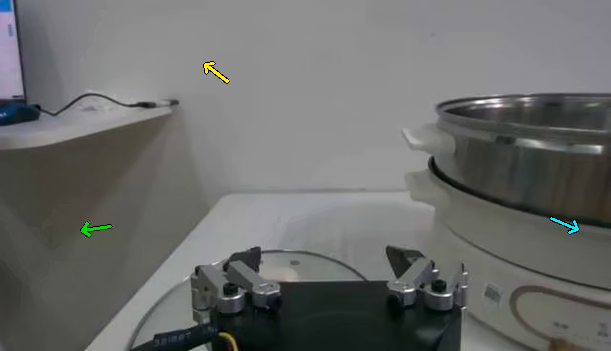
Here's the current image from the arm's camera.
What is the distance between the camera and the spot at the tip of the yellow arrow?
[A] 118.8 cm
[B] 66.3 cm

[B] 66.3 cm

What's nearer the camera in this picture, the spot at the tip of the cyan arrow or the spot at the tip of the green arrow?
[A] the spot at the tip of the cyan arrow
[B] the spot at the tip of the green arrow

[A] the spot at the tip of the cyan arrow

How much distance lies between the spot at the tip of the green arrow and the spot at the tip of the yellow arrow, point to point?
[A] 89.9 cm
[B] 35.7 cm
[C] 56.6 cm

[C] 56.6 cm

